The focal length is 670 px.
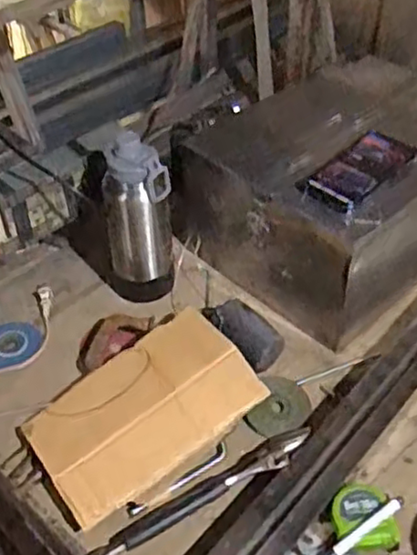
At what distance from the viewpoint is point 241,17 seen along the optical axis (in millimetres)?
2213

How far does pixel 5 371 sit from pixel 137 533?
12.13 inches

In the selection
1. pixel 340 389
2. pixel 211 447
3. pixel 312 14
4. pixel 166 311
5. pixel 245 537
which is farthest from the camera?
pixel 312 14

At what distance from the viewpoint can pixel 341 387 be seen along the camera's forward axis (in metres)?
0.869

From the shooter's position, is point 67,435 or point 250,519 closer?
point 250,519

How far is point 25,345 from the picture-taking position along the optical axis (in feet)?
3.045

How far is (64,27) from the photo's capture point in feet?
7.878

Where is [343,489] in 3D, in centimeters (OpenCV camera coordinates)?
(14.9, 23.4, 75.8)

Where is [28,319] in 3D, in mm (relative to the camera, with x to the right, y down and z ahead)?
(-260, 60, 979)

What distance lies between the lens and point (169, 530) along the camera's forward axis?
0.735m

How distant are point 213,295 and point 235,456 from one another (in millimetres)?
264

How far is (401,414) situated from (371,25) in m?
1.757

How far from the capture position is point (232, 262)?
3.373 ft

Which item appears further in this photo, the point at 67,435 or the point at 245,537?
the point at 67,435

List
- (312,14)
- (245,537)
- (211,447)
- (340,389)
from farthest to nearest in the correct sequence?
(312,14) > (340,389) > (211,447) > (245,537)

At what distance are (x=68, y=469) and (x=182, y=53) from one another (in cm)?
147.9

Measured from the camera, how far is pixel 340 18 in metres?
2.259

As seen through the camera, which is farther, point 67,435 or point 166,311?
point 166,311

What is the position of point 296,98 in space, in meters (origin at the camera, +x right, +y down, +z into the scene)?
(0.134, -0.274, 1.013)

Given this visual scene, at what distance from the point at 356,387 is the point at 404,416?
0.242 feet

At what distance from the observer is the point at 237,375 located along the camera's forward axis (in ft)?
2.720

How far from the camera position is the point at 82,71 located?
182.8 centimetres

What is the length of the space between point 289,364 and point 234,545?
0.270 metres
